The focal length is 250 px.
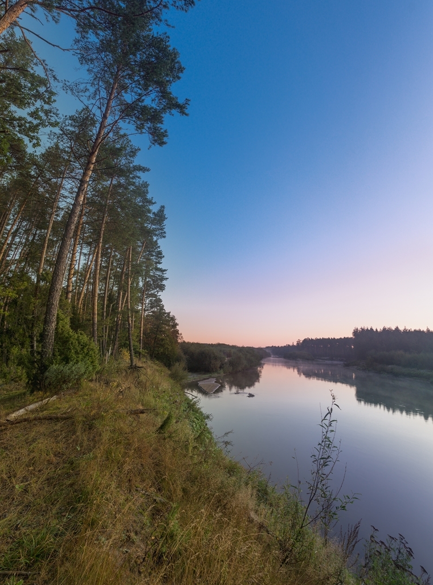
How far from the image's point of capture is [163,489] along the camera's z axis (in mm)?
3887

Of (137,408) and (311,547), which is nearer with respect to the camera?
(311,547)

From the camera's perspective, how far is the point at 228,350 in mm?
55999

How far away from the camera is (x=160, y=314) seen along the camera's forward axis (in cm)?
3085

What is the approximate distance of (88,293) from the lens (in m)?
25.3

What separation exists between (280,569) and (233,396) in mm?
20514

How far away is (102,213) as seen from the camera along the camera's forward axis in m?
13.8

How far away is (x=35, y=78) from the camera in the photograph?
6.32 meters

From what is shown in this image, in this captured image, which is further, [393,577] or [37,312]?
[37,312]

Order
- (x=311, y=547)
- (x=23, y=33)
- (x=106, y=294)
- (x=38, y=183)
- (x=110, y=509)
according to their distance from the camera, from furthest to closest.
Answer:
(x=106, y=294) → (x=38, y=183) → (x=23, y=33) → (x=311, y=547) → (x=110, y=509)

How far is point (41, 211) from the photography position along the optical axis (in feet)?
48.8

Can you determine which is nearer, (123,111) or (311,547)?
(311,547)

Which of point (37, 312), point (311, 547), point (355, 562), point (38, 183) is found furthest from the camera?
point (38, 183)

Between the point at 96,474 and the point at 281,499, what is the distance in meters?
5.40

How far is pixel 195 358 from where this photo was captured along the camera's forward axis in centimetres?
4167

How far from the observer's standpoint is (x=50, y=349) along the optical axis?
654 centimetres

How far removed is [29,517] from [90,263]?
17056mm

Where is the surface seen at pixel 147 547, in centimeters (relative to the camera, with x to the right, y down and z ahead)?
(-74, 271, 264)

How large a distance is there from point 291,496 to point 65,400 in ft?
21.4

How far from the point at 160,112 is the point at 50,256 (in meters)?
14.7

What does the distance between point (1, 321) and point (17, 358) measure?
11.3 m

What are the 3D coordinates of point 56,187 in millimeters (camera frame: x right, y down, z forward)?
(-8832, -5786, 13493)

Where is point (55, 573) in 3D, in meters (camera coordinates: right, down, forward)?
(-1.31, 2.29, 2.01)
